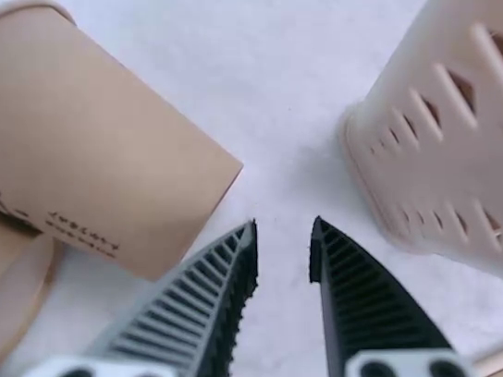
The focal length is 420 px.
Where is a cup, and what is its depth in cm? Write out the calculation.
Position in the image: (87, 167)
Endpoints: (15, 215), (135, 76)
Span in the image = √((135 − 15)² + (215 − 76)²) = 184 px
Actual span ≈ 5.6 cm
Depth = focal length × actual span / span in the image = 420 × 5.6 / 184 = 12.8 cm
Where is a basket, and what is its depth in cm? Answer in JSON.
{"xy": [474, 123], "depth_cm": 8.3}
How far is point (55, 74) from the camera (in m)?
0.122
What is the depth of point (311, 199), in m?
0.177
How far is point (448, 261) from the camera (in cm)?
17.5
